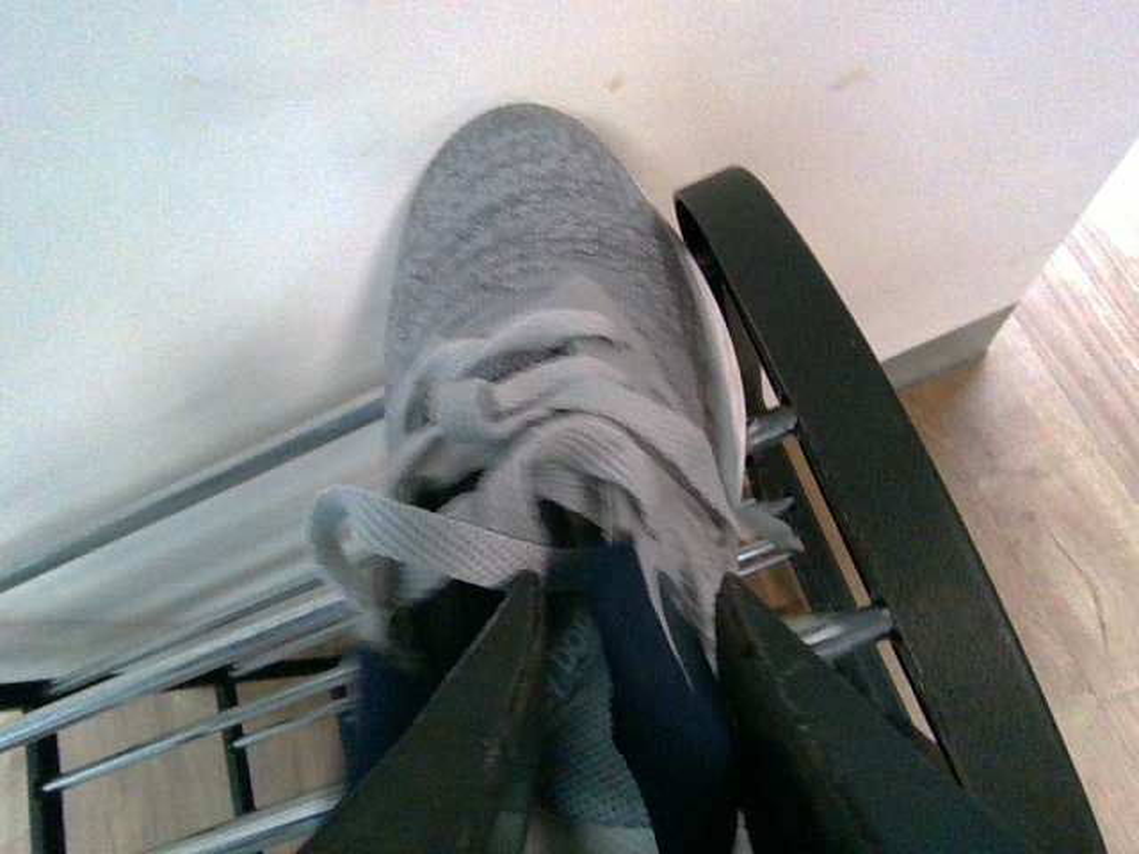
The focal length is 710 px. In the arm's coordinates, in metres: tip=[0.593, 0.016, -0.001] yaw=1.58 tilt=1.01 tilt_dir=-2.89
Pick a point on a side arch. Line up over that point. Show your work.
Side arch: pixel (837, 410)
Spot straight below the gripper: (625, 594)
Gap right in the image: about 0.033 m
Gap up in the image: about 0.040 m
Image right, in the arm's axes = (cos(yaw), sin(yaw)) = (cos(1.58), sin(1.58)) = (-0.009, 1.000)
Image up, in the arm's axes = (-sin(yaw), cos(yaw)) = (-1.000, -0.009)
Move = gap right * image right + gap up * image up = 0.033 * (-0.009, 1.000) + 0.040 * (-1.000, -0.009) = (-0.040, 0.033) m
Target = tip + move = (0.593, 0.016) + (-0.040, 0.033) = (0.553, 0.049) m
Distance to move = sqrt((-0.040)^2 + 0.033^2) = 0.052 m
Lined up already (within 0.02 m)? 0.052 >= 0.02, so no
